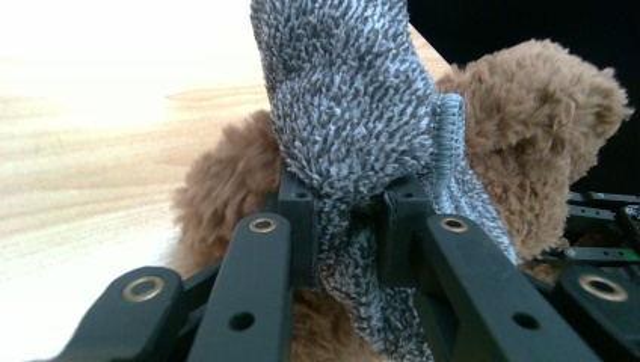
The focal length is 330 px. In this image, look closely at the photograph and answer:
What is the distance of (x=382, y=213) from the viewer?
9.0 centimetres

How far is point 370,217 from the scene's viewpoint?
9.6 cm

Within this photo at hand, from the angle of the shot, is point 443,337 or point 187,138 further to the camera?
point 187,138

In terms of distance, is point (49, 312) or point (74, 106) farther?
point (74, 106)

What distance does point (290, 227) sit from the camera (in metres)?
0.08

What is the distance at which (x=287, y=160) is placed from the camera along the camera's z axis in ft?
0.31

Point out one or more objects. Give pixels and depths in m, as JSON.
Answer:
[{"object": "bear", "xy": [529, 128], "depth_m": 0.145}]

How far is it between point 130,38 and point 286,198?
0.25 m

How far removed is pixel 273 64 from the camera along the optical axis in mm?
97

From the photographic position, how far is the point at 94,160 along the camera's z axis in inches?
7.41

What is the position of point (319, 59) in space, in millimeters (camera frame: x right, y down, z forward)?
(0, -34, 93)

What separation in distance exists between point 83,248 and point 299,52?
14.8 cm

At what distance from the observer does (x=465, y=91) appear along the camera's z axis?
16.4 centimetres

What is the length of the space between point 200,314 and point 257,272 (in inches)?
0.66

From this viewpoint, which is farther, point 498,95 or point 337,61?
point 498,95

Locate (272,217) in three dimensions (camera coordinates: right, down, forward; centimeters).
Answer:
(-1.1, 0.9, 8.0)

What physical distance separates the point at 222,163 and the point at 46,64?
6.94 inches

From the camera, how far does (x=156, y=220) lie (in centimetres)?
18.4
